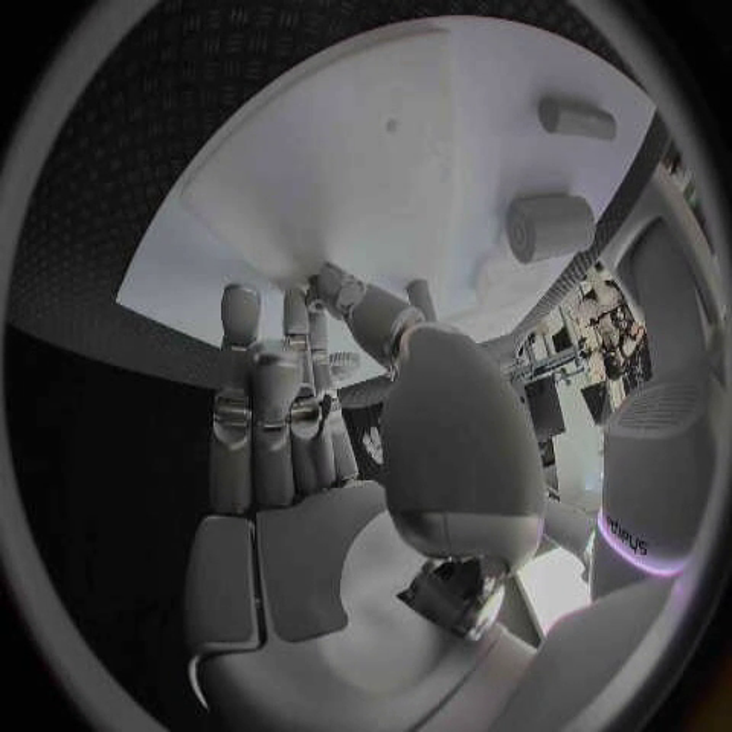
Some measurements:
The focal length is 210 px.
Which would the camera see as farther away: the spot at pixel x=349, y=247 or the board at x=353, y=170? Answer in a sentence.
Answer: Given the spot at pixel x=349, y=247 and the board at x=353, y=170, the farther one from the lens is the spot at pixel x=349, y=247.
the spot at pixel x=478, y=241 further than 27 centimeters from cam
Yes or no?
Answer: no
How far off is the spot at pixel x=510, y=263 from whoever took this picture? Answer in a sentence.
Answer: From where the picture was taken, the spot at pixel x=510, y=263 is about 14.0 centimeters away.
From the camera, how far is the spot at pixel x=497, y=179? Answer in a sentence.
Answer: The range from the camera to the spot at pixel x=497, y=179 is 8.1 centimeters.
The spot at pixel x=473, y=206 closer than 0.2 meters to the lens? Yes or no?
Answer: yes
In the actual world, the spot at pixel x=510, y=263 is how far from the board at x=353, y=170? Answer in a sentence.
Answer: The spot at pixel x=510, y=263 and the board at x=353, y=170 are 14.9 centimeters apart.
